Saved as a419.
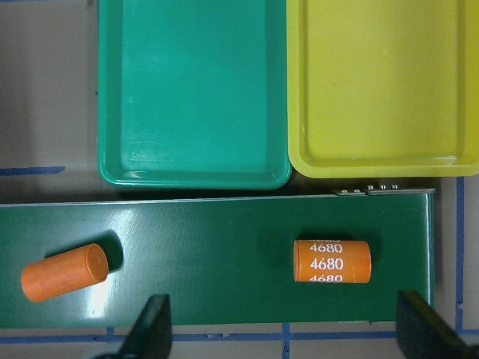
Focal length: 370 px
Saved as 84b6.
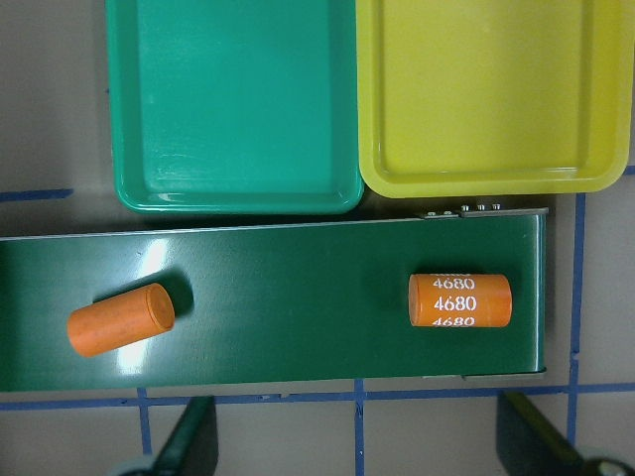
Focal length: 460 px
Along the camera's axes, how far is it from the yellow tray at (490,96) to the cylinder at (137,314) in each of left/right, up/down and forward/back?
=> left by 34.0 cm / down by 21.5 cm / back by 6.3 cm
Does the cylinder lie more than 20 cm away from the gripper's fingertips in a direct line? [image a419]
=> yes
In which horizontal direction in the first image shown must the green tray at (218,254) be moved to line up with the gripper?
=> right
